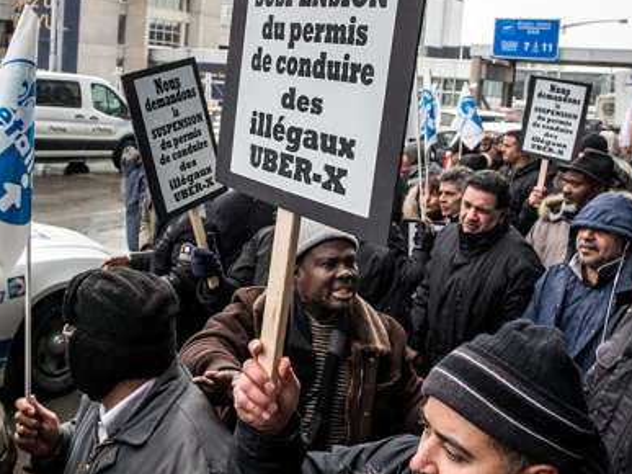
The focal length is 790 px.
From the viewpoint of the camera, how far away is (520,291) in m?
4.35

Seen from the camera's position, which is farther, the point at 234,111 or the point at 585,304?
the point at 585,304

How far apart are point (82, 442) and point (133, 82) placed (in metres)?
2.34

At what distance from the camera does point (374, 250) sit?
4.73 meters

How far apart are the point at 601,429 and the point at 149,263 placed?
3571 millimetres

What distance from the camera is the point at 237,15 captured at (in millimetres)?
2111

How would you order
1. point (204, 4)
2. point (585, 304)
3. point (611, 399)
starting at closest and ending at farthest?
point (611, 399) < point (585, 304) < point (204, 4)

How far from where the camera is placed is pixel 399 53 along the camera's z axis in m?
1.63

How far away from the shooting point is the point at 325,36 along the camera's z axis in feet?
5.99

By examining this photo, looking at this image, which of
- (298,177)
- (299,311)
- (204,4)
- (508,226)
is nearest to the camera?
(298,177)

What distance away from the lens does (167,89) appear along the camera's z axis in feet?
14.5

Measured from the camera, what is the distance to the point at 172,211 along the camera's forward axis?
4.31 metres

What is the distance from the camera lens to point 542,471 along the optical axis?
5.07ft

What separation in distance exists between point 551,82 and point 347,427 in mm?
5296

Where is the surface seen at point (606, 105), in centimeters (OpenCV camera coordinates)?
(1512, -684, 4039)

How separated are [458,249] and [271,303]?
300 cm

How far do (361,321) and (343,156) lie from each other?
1.35m

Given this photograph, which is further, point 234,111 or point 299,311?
point 299,311

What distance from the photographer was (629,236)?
12.3ft

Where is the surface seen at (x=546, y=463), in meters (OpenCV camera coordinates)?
(0.45, 0.44, 1.53)

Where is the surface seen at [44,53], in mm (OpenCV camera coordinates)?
(-17306, -11762, 50976)

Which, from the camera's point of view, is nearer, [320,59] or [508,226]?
[320,59]

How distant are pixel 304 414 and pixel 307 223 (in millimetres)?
877
